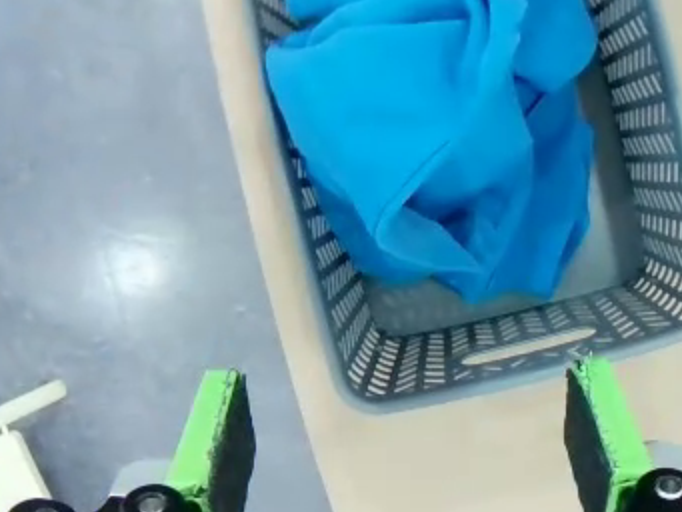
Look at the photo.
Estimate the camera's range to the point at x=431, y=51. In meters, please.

0.239

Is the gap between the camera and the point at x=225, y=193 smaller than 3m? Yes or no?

Yes.

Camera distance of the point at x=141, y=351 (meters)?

1.483

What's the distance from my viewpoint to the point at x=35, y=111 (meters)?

1.454

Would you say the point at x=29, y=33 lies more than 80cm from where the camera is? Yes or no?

Yes.

